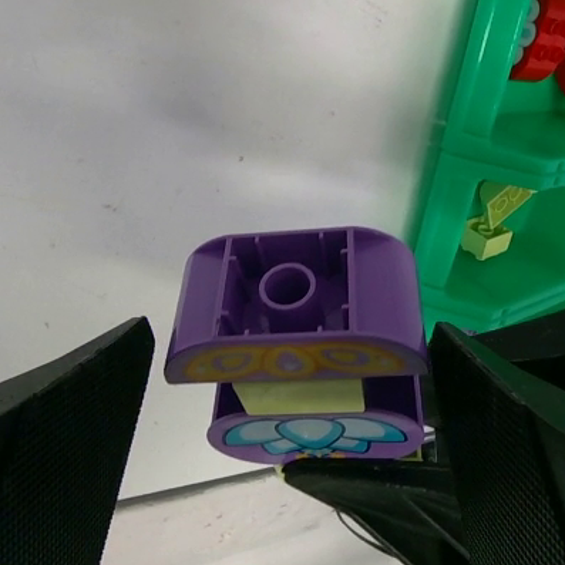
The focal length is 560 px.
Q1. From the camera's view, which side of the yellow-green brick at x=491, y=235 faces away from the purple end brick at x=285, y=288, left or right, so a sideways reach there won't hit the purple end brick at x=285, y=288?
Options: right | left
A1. right

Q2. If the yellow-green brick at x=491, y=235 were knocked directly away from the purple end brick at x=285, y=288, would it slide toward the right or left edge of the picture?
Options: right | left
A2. right

